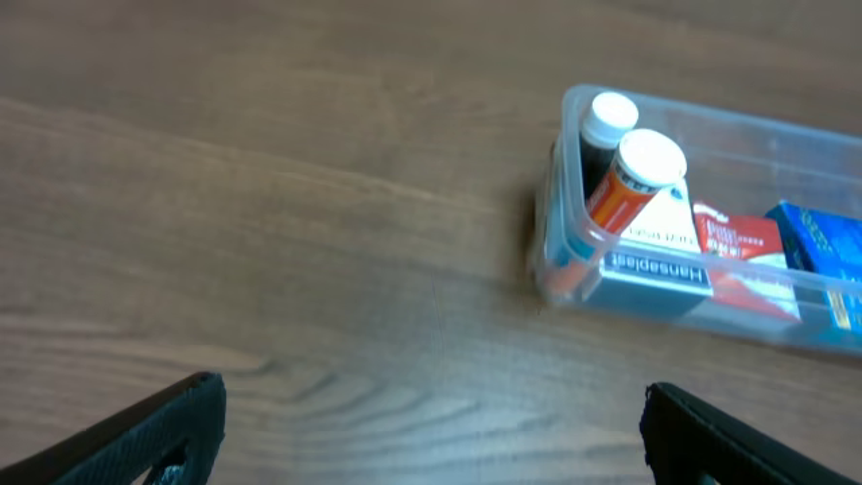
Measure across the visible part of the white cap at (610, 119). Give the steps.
Real size ≈ 3.4 cm
Edges: (597, 146), (622, 96)
Size in the image = √((622 - 597)² + (146 - 96)²) = 56 px
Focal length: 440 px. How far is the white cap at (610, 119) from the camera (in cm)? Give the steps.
Distance = focal length × real size / size in the image = 440 × 3.4 / 56 = 26.7 cm
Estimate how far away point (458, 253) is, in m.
0.33
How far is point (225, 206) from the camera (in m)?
0.33
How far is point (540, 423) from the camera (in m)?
0.28
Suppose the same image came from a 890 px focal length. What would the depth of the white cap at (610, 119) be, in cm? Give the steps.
Distance = focal length × real size / size in the image = 890 × 3.4 / 56 = 54.0 cm
